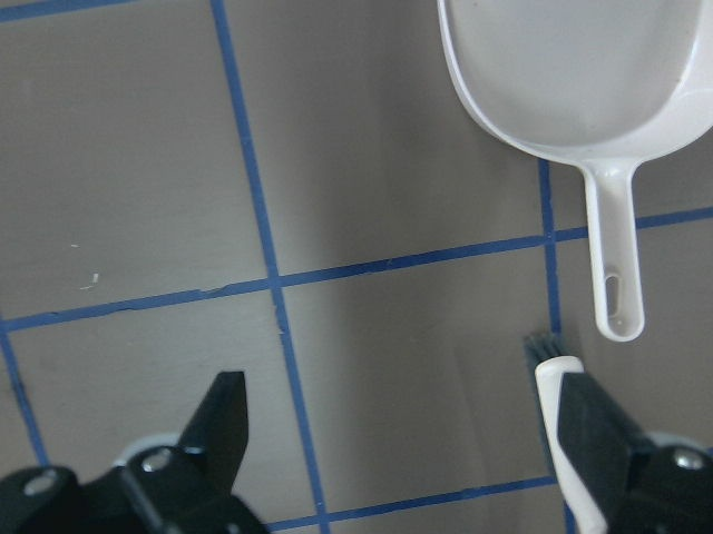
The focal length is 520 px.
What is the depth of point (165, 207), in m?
0.402
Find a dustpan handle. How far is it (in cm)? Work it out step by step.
Location: (607, 178)
Edges: (609, 161), (617, 340)
Apparent size = √((617 - 609)² + (340 - 161)²) = 179 px
Physical size ≈ 13.7 cm
Depth = focal length × physical size / apparent size = 520 × 13.7 / 179 = 39.8 cm
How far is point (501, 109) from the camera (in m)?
0.398
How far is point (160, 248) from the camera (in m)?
0.409
